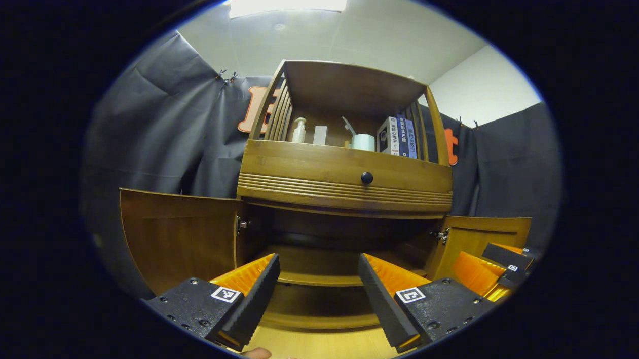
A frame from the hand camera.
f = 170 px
- Check whether the distance from the camera to the shoe cabinet near <346, 172> is below 50 cm. (yes/no)
= yes
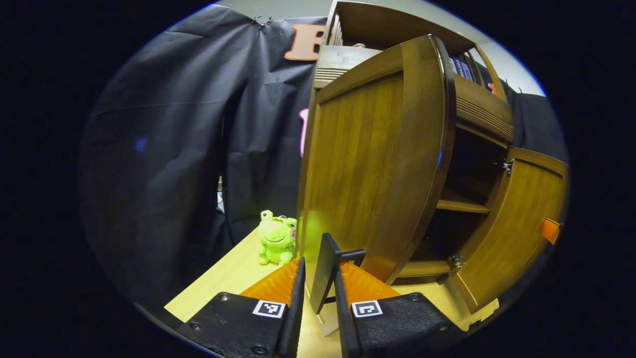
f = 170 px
- Check whether the distance from the camera to point <316, 143> is below 13 cm. (yes/no)
= no
